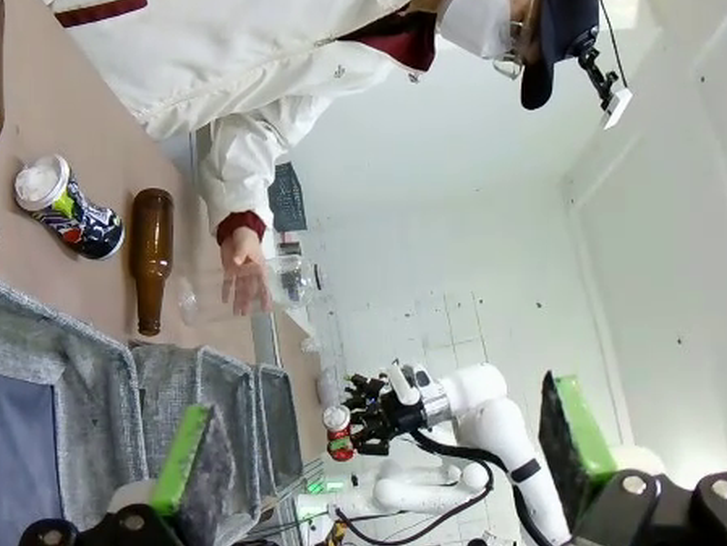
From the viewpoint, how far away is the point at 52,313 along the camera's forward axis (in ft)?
1.170

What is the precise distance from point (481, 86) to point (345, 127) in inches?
30.17

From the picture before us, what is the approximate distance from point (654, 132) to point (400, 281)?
1.842m

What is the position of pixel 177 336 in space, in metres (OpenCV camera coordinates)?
(-0.269, 0.093, 0.819)

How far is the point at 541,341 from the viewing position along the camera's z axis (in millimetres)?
3586

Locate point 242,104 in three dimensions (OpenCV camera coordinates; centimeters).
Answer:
(-17.9, -24.6, 82.6)

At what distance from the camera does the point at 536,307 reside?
3661 mm

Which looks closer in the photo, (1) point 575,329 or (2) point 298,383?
(2) point 298,383

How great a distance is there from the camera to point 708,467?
99.32 inches

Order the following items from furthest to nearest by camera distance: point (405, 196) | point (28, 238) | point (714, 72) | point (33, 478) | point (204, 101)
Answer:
point (405, 196) → point (714, 72) → point (204, 101) → point (28, 238) → point (33, 478)

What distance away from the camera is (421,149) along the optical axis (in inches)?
133.99

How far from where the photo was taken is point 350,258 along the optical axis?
3884 mm

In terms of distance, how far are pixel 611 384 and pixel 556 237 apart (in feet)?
3.436

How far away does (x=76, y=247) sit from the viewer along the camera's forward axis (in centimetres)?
53.4

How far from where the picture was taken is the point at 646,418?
3129 millimetres

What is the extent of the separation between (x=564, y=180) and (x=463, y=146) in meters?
0.912

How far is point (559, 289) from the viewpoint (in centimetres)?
368.0

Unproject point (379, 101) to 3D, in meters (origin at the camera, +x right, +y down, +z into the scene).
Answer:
(0.084, -0.887, 2.951)

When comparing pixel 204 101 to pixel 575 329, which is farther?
pixel 575 329

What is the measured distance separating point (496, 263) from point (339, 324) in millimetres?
1098

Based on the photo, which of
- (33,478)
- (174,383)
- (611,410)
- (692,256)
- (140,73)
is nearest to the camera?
(33,478)

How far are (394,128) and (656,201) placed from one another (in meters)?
1.486
